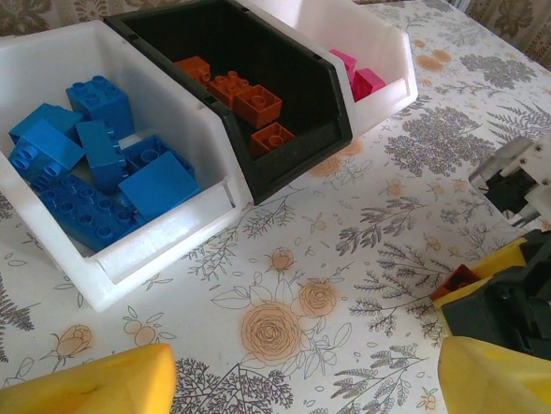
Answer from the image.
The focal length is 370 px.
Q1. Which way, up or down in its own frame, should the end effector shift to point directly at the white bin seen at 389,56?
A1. Up

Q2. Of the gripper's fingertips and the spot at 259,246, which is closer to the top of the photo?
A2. The spot at 259,246

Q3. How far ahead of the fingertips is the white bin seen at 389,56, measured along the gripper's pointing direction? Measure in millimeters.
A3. 353 millimeters

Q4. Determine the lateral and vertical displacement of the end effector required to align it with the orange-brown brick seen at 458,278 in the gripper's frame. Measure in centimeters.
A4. 11.7 centimeters right / 8.3 centimeters down

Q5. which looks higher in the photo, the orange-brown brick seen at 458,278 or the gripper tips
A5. The orange-brown brick seen at 458,278

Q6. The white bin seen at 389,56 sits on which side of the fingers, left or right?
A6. Right

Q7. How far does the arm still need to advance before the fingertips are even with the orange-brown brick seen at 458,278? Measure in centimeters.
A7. 15.9 centimeters

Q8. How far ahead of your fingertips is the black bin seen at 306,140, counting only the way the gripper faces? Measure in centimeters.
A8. 22.5 centimeters

